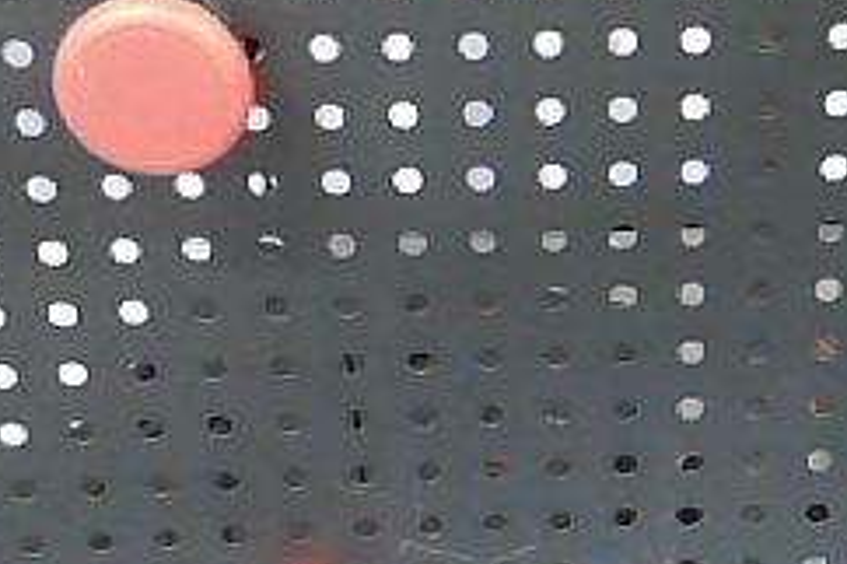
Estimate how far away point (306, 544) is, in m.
0.423
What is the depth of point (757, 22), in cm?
36.8
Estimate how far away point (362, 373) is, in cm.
40.0
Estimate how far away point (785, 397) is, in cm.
41.0
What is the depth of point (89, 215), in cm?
37.9
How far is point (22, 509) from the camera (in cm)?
41.3
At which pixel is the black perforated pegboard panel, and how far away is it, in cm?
(351, 208), 38.2 cm
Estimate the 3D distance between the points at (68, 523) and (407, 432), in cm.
8.6
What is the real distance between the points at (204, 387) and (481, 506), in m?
0.072
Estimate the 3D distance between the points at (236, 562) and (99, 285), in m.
0.080
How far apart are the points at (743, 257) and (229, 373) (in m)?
0.122
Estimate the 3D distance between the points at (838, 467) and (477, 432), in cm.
8.8
